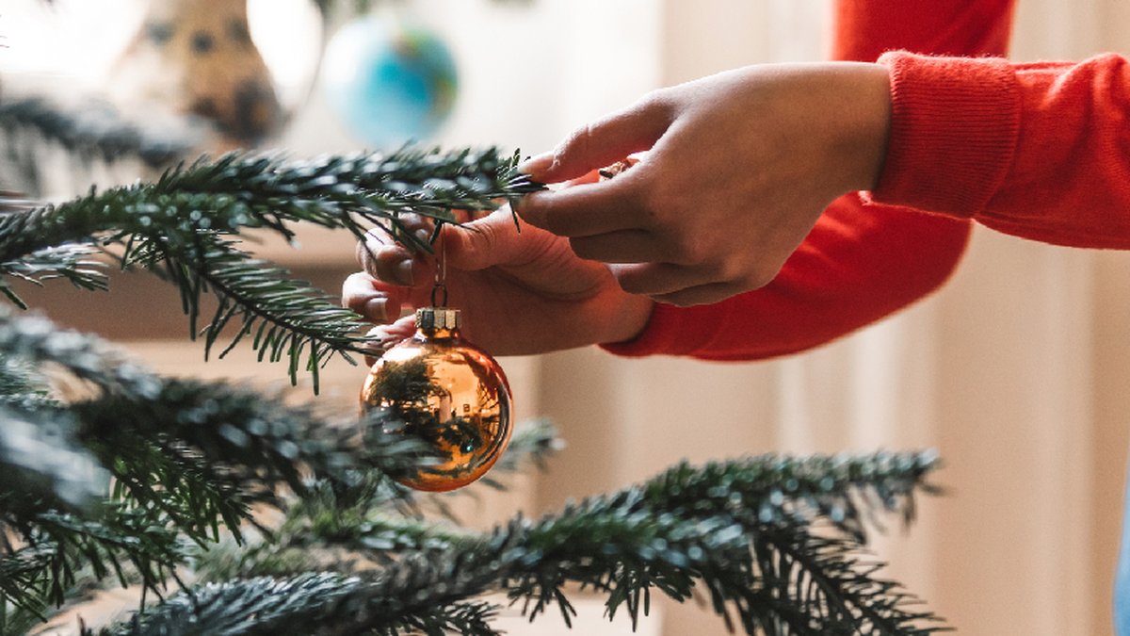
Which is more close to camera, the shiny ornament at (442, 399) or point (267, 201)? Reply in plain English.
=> From the camera's viewpoint, the closer of the shiny ornament at (442, 399) and point (267, 201) is point (267, 201).
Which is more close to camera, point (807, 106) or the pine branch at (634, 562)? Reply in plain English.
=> From the camera's viewpoint, the closer of point (807, 106) and the pine branch at (634, 562) is the pine branch at (634, 562).
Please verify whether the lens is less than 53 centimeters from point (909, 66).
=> No.
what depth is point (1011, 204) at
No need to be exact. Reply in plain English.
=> The depth of point (1011, 204) is 86 centimeters.
